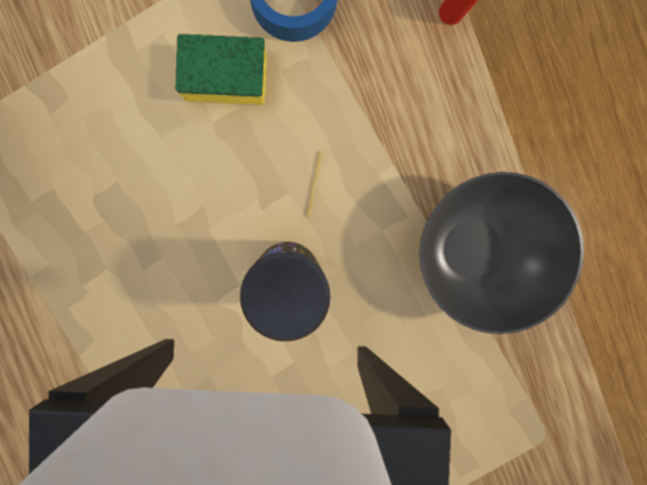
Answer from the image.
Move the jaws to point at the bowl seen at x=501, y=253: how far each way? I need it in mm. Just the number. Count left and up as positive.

[-252, 30]

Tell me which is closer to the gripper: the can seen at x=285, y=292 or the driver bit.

can

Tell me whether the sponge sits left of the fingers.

Yes

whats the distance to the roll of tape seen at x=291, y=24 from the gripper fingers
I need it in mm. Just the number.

322

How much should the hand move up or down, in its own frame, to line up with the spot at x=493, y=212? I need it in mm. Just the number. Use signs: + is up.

78

